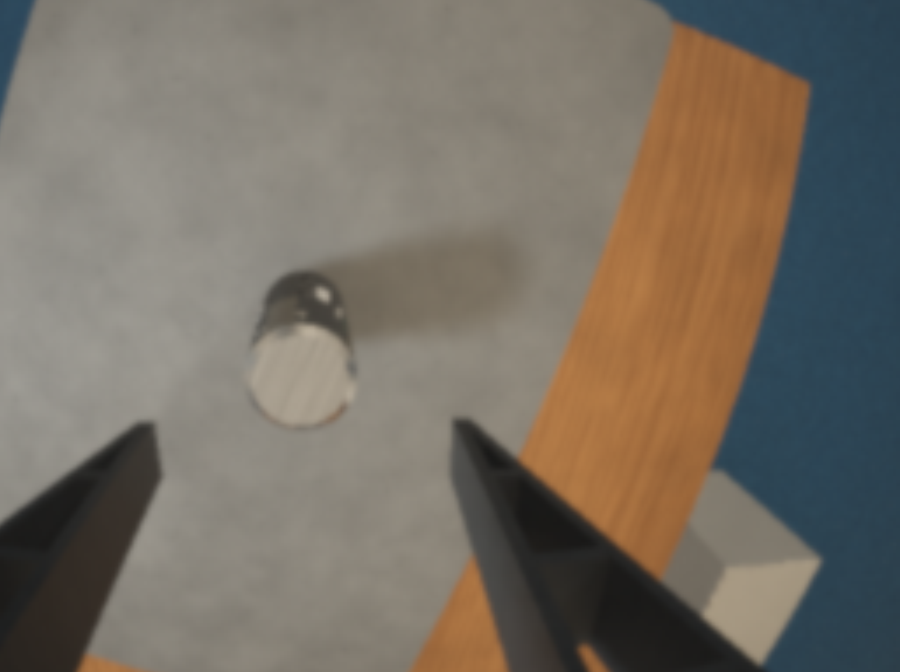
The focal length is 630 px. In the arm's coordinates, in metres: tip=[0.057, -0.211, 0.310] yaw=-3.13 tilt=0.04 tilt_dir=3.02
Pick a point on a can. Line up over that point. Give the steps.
Can: pixel (302, 355)
Going straight down, the gripper lands at: (308, 257)
Error right in the image ≈ -0.002 m
Error up in the image ≈ -0.021 m
Image right, in the arm's axes = (cos(yaw), sin(yaw)) = (cos(-3.13), sin(-3.13)) = (-1.000, -0.012)
Image up, in the arm's axes = (-sin(yaw), cos(yaw)) = (0.012, -1.000)
Move = error right × image right + error up × image up = -0.002 × (-1.000, -0.012) + (-0.021) × (0.012, -1.000) = (0.002, 0.021) m
Target = tip + move = (0.057, -0.211) + (0.002, 0.021) = (0.059, -0.190) m
Distance to move = √(0.002² + 0.021²) = 0.021 m
Already lined up (within 0.02 m)? 0.021 ≥ 0.02, so no
